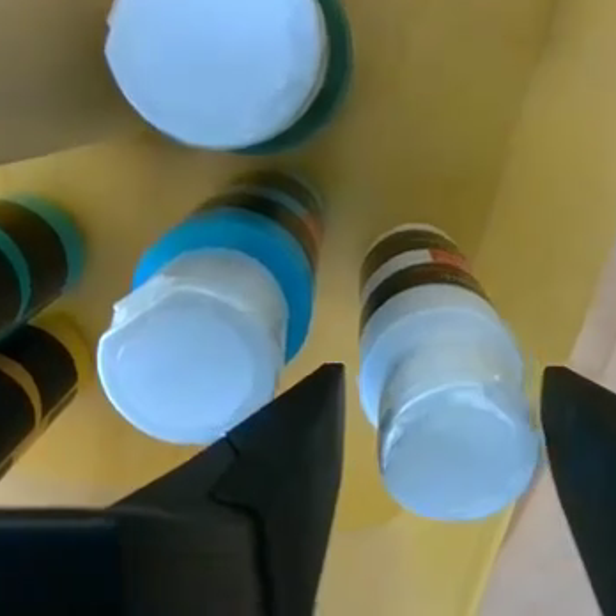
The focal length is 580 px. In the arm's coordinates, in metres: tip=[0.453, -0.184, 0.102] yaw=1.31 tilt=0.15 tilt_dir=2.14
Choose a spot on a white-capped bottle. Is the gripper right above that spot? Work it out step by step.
White-capped bottle: pixel (439, 404)
Going straight down, the gripper lands at: (444, 401)
Offset right in the image: about -0.005 m
Offset up in the image: about 0.009 m
Image right, in the arm's axes = (cos(yaw), sin(yaw)) = (cos(1.31), sin(1.31)) = (0.258, 0.966)
Image up, in the arm's axes = (-sin(yaw), cos(yaw)) = (-0.966, 0.258)
Move = offset right * image right + offset up * image up = -0.005 * (0.258, 0.966) + 0.009 * (-0.966, 0.258) = (-0.010, -0.003) m
Target = tip + move = (0.453, -0.184) + (-0.010, -0.003) = (0.443, -0.187) m
Distance to move = sqrt((-0.010)^2 + (-0.003)^2) = 0.010 m
Lined up (within 0.02 m)? 0.010 < 0.02, so yes
